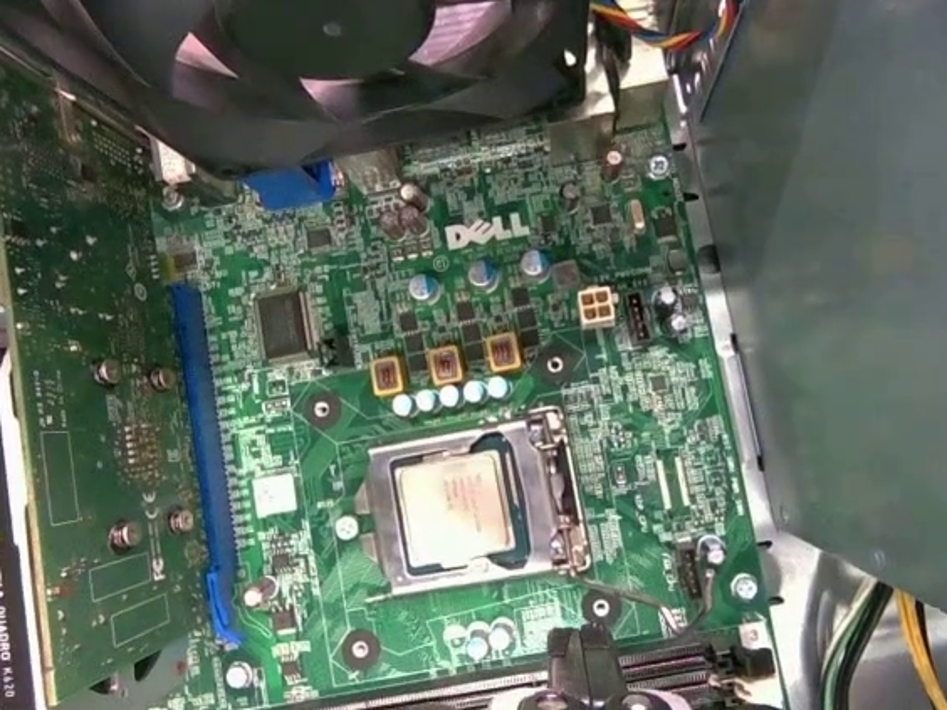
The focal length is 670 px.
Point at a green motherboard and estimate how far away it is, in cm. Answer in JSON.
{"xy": [479, 457], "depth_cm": 20.1}
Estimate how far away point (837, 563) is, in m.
0.208
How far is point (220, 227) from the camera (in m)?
0.218
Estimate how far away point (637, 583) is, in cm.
20.2
